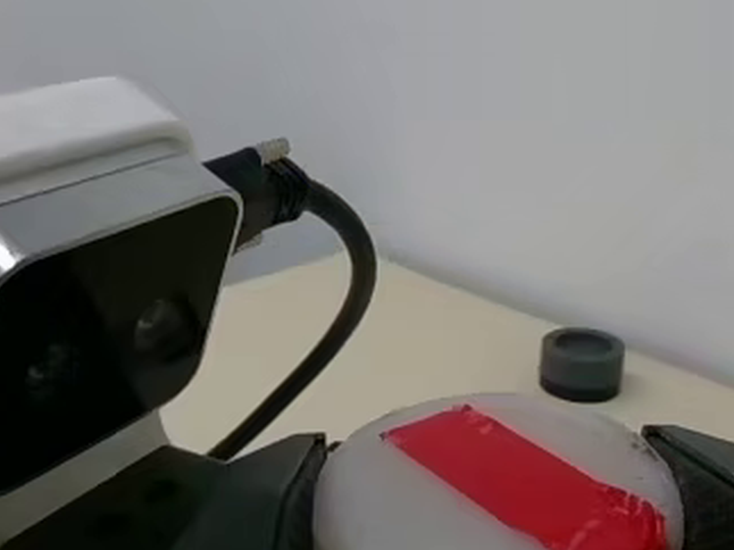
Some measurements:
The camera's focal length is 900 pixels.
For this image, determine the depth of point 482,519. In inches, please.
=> 3.2 in
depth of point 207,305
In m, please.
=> 0.137 m
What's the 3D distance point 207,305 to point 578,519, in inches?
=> 2.9 in
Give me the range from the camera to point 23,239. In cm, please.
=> 10.5 cm
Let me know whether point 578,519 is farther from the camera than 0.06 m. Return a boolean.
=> true
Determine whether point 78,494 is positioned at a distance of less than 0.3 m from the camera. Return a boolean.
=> true
